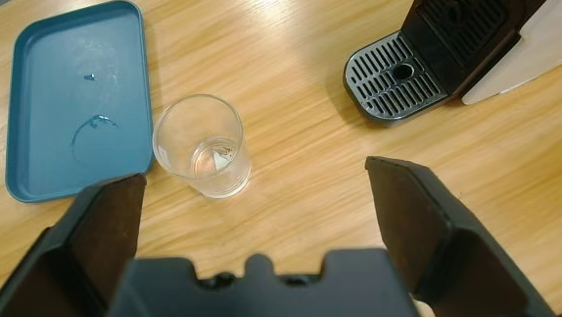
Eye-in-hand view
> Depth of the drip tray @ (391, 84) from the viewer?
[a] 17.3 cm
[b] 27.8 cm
[b] 27.8 cm
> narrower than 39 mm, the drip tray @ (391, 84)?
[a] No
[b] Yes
[a] No
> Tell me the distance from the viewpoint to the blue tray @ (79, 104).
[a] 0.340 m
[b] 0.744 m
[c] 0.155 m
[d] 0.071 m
[a] 0.340 m
